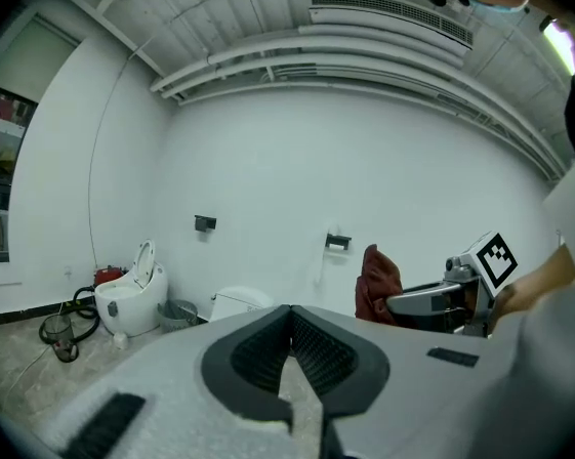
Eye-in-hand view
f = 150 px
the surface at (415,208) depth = 100.4 centimeters
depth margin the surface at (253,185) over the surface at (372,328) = 120.3 centimeters
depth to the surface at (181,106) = 156.7 centimeters
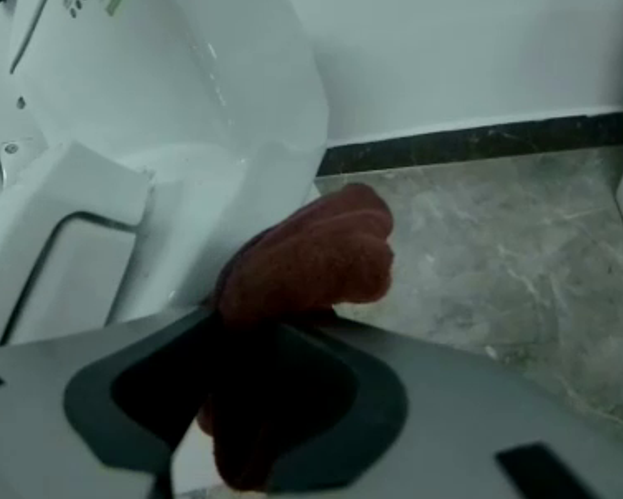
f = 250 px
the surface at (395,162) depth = 60.9 centimeters
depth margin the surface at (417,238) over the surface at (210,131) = 36.6 centimeters
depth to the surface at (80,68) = 13.7 centimeters
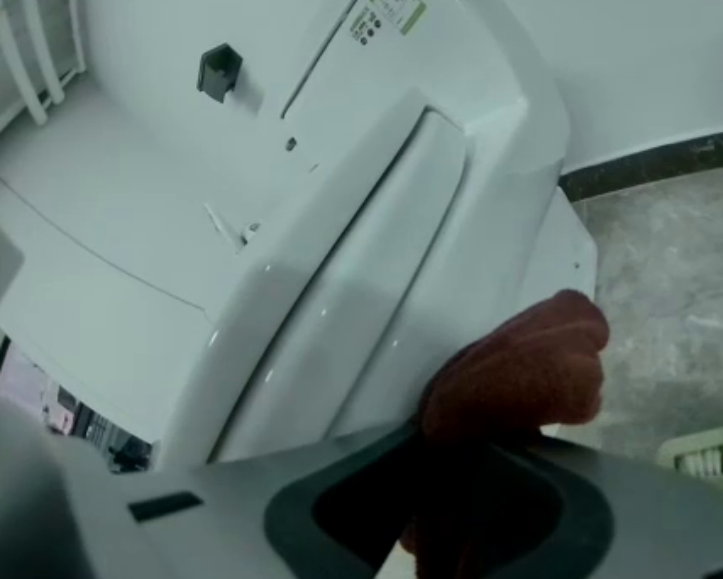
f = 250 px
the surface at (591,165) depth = 42.8 centimeters
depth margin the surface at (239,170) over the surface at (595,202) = 84.2 centimeters
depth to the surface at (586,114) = 35.8 centimeters
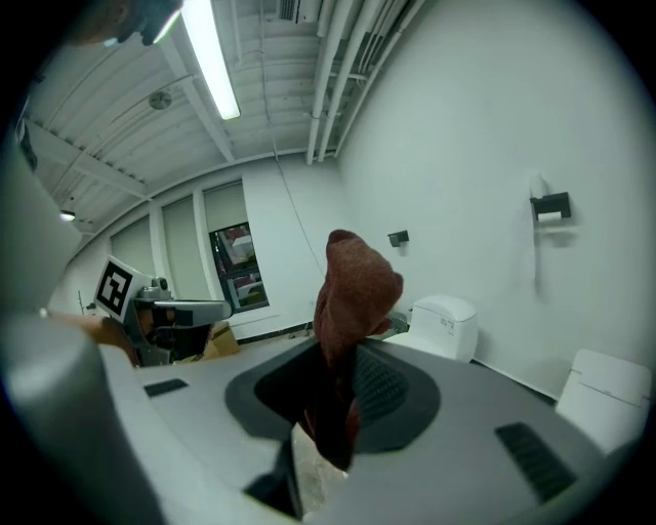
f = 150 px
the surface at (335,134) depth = 207.2 centimeters
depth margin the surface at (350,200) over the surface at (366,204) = 43.6 centimeters
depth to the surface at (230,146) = 164.4 centimeters
